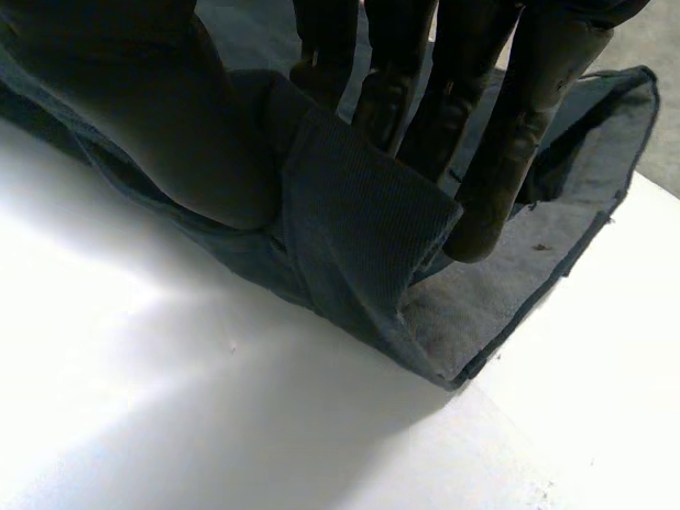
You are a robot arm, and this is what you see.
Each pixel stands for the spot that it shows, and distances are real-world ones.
Operator: Can you estimate how far the spot at pixel <505, 496> is from the spot at pixel <198, 480>? Tell me briefly.
Robot: Around 10.0 centimetres, point to point.
Operator: Can you estimate how far the spot at pixel <666, 106> is from the spot at pixel <538, 498>? Tell me briefly.
Robot: Around 58.4 centimetres, point to point.
Operator: Can you estimate how far the spot at pixel <293, 331> is from the spot at pixel <616, 55>? Tell me briefly.
Robot: Around 62.0 centimetres, point to point.
Operator: Who's farther from the camera here, the spot at pixel <666, 106> or the spot at pixel <293, 331>? Tell me briefly.
Robot: Looks like the spot at pixel <666, 106>.
Operator: Camera-to-spot at pixel <538, 498> range? Tell me briefly.
Robot: 14.9 centimetres.
Operator: Less than 5.5 centimetres between the lens and the spot at pixel <198, 480>? Reply YES or NO.
Robot: NO
Operator: Say the depth of the spot at pixel <616, 55>. Tell me briefly.
Robot: Roughly 56.1 centimetres from the viewpoint.
